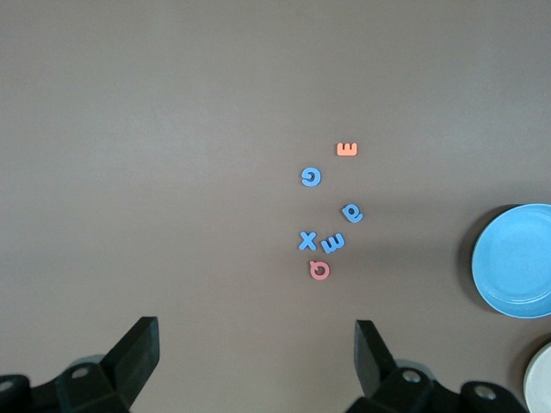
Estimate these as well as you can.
What's the camera's distance to the spot at 194,154?
Options: 94 centimetres | 57 centimetres
57 centimetres
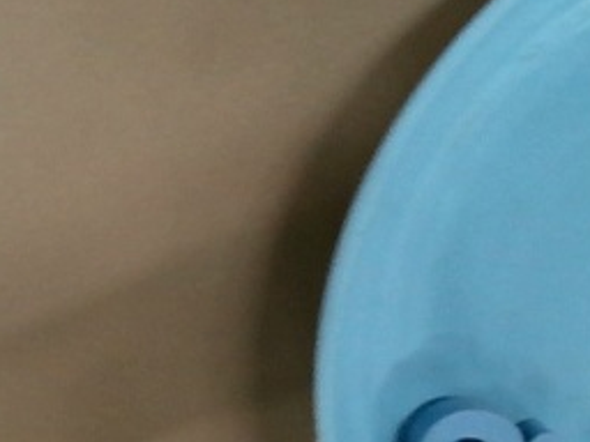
What's the camera's distance to the spot at 572,288?
Options: 5 centimetres | 11 centimetres | 3 centimetres | 21 centimetres
21 centimetres
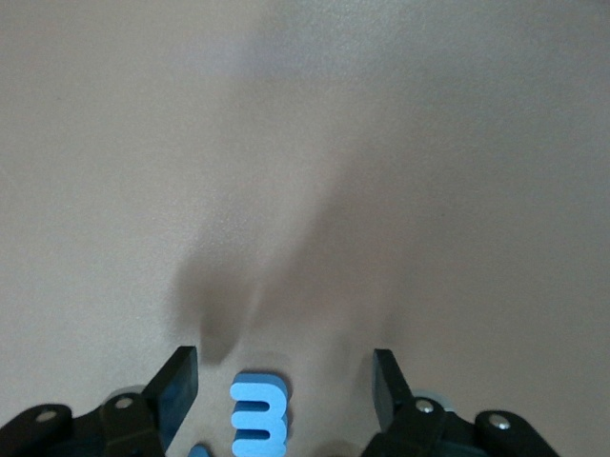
What's the camera's distance to the spot at 291,284?
Options: 22 centimetres | 32 centimetres | 11 centimetres | 16 centimetres
16 centimetres
